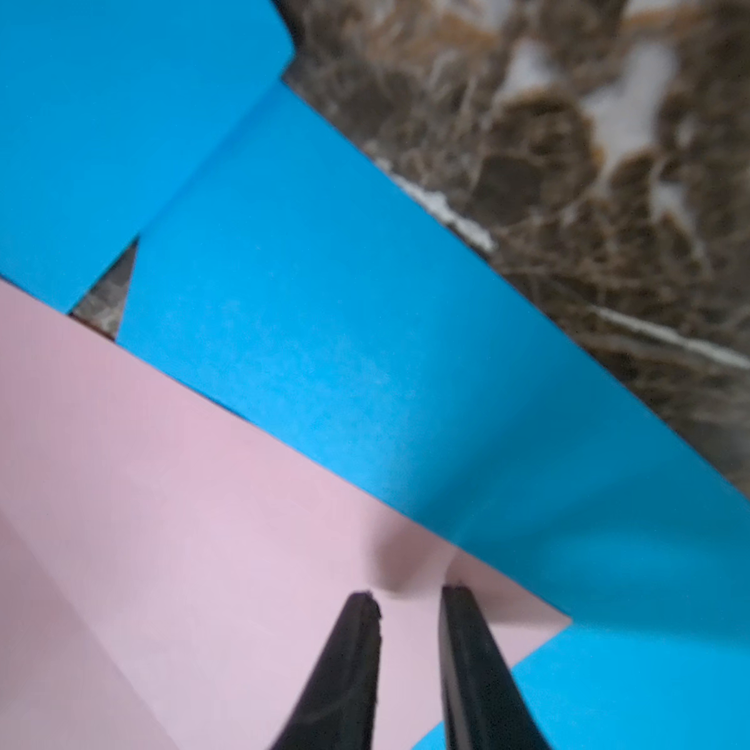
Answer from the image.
Moving left or right — which one takes the gripper away from the blue paper @ 33,118? Return JSON. -> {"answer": "right"}
From the camera's view, is the pink paper @ 87,566 positioned to the right of the gripper? Return JSON. -> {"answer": false}
In the camera image, is the blue paper @ 33,118 up or down from the pink paper @ 87,566? Return JSON. -> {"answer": "up"}
What is the depth of the pink paper @ 87,566 relative to the blue paper @ 33,118, as seen from the camera: closer or farther? Return JSON. -> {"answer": "farther"}
